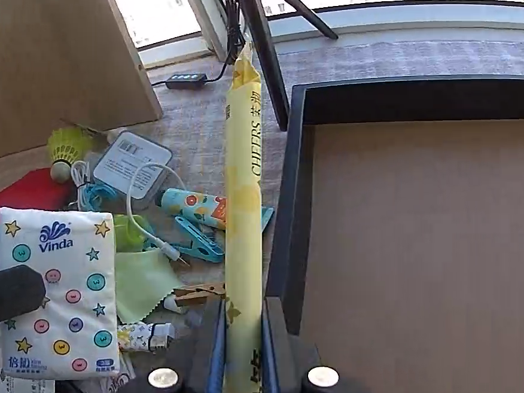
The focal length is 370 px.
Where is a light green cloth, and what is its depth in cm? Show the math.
Pixel: (146, 277)
Edge pixels: (143, 251), (151, 312)
Size in pixels = √((151 − 143)² + (312 − 251)²) = 62 px
Real size ≈ 5.3 cm
Depth = focal length × real size / size in pixels = 370 × 5.3 / 62 = 31.6 cm
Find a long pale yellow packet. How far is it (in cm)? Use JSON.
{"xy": [243, 102], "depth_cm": 12.9}
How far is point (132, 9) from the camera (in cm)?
50.2
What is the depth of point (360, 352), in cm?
23.0
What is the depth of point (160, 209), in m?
0.366
